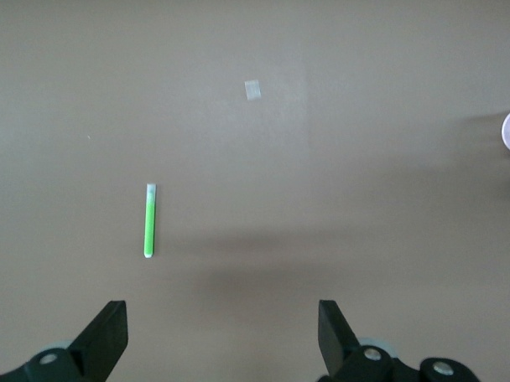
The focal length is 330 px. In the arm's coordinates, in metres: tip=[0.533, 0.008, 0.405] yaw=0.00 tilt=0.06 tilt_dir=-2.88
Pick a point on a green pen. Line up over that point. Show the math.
Green pen: pixel (151, 187)
Spot straight below the gripper: (252, 195)
Error right in the picture ≈ -0.179 m
Error up in the picture ≈ 0.018 m
Picture right, in the arm's axes = (cos(yaw), sin(yaw)) = (cos(0.00), sin(0.00)) = (1.000, 0.000)
Picture up, in the arm's axes = (-sin(yaw), cos(yaw)) = (0.000, 1.000)
Move = error right * picture right + error up * picture up = -0.179 * (1.000, 0.000) + 0.018 * (0.000, 1.000) = (-0.179, 0.018) m
Target = tip + move = (0.533, 0.008) + (-0.179, 0.018) = (0.354, 0.026) m
Length of the move = sqrt((-0.179)^2 + 0.018^2) = 0.180 m
Lined up before moving (within 0.02 m)? 0.180 >= 0.02, so no
